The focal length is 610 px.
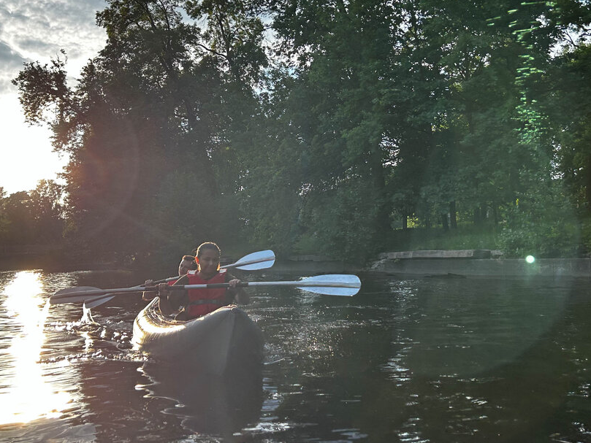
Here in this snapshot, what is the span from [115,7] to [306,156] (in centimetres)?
2223

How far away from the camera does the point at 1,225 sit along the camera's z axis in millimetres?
67663

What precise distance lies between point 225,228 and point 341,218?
15153 mm

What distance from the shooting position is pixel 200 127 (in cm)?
4342

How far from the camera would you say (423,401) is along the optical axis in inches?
244

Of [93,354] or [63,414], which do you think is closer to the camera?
[63,414]

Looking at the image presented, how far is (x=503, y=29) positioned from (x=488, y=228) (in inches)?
346

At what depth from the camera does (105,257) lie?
143ft

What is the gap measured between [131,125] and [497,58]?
2667 centimetres

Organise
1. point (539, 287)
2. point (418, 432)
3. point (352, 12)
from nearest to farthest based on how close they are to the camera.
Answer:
point (418, 432) → point (539, 287) → point (352, 12)

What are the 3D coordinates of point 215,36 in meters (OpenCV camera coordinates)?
(-5.66, -13.07, 42.44)

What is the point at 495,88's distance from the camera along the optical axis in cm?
2296

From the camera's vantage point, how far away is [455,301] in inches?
573

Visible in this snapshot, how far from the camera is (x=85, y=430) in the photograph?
5533mm

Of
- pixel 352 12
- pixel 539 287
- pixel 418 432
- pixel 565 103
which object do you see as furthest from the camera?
pixel 352 12

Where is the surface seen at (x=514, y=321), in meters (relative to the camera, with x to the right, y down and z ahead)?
(3.91, 1.78, 10.96)

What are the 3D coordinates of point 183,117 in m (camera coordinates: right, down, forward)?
(-8.16, -7.58, 44.09)

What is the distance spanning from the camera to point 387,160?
29288 millimetres

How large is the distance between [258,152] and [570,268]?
54.2 feet

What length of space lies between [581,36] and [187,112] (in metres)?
26.9

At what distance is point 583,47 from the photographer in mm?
24327

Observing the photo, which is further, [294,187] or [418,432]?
[294,187]
